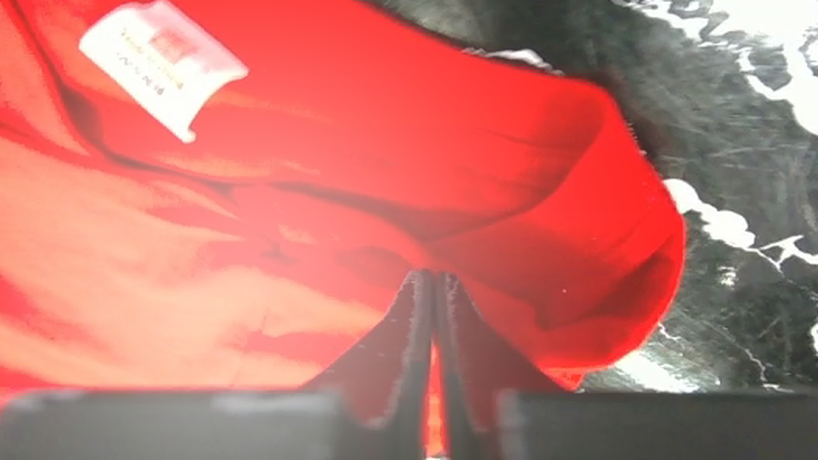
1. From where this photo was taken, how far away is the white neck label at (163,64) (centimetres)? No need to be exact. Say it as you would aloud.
Thirteen centimetres.
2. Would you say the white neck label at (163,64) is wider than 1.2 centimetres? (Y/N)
Y.
